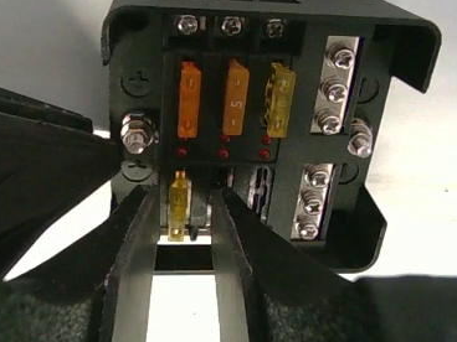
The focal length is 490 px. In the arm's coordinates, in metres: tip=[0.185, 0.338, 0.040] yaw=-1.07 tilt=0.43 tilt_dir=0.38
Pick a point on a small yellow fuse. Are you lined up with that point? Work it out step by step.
Small yellow fuse: at (178, 191)
Spot straight below the gripper: (174, 197)
Offset right in the image ≈ 0.001 m
Offset up in the image ≈ 0.004 m
Image right, in the arm's axes = (cos(yaw), sin(yaw)) = (cos(-1.07), sin(-1.07)) = (0.480, -0.877)
Image up, in the arm's axes = (-sin(yaw), cos(yaw)) = (0.877, 0.480)
Move = offset right · image right + offset up · image up = 0.001 · (0.480, -0.877) + 0.004 · (0.877, 0.480) = (0.004, 0.001) m
Target = tip + move = (0.185, 0.338) + (0.004, 0.001) = (0.189, 0.339) m
Distance to move = √(0.004² + 0.001²) = 0.004 m
Lined up (within 0.02 m)? 0.004 < 0.02, so yes
